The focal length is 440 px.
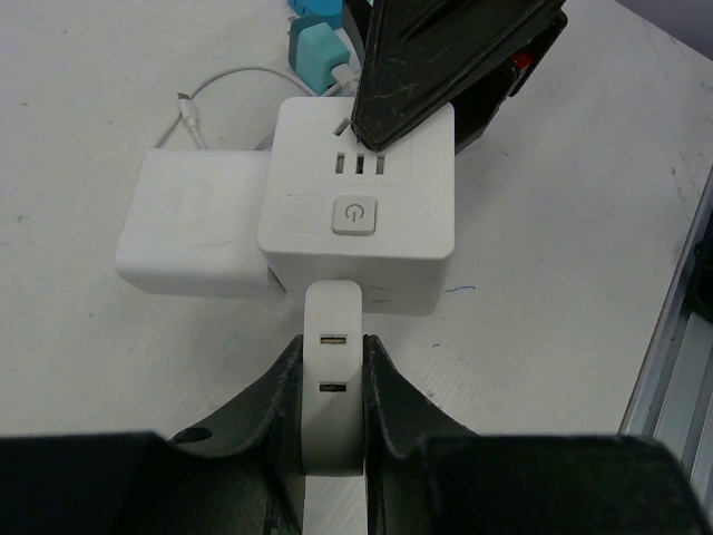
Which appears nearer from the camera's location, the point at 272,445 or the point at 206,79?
the point at 272,445

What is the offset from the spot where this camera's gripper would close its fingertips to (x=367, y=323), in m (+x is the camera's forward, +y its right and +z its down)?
(0.125, 0.010, 0.009)

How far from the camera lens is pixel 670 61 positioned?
47.0 centimetres

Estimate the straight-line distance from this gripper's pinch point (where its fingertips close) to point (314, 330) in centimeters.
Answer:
2.7

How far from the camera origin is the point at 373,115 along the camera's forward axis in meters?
0.131

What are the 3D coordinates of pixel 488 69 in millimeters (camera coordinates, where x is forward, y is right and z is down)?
(139, 40, -65)

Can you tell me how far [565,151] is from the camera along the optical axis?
37.6cm

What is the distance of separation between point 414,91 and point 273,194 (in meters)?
0.053

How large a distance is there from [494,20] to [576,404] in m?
0.238

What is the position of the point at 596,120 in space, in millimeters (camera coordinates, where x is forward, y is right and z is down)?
(402, 218, -140)

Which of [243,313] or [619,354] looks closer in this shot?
[243,313]

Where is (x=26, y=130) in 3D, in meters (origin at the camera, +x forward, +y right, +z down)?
(0.281, -0.221, -0.092)

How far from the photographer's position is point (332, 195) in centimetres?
13.0

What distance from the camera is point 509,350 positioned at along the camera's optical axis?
0.934 ft

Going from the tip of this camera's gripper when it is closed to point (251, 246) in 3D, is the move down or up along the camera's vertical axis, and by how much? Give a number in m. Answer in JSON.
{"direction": "up", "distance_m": 0.032}

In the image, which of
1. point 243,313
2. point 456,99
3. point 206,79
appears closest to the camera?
point 456,99

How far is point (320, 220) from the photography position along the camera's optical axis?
0.128 m

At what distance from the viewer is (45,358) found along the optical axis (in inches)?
8.98

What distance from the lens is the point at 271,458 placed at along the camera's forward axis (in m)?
0.080

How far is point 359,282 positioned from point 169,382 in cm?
15.3

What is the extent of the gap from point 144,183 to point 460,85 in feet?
0.376

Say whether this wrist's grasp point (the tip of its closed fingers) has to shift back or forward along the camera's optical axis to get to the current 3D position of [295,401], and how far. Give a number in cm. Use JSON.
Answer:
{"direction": "back", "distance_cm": 3.8}

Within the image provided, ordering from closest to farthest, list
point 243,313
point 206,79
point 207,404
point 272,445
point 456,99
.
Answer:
point 272,445 → point 456,99 → point 207,404 → point 243,313 → point 206,79

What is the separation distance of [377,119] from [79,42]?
312 mm

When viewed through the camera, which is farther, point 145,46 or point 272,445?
point 145,46

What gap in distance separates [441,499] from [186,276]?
13.1cm

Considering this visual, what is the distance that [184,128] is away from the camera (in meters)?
0.307
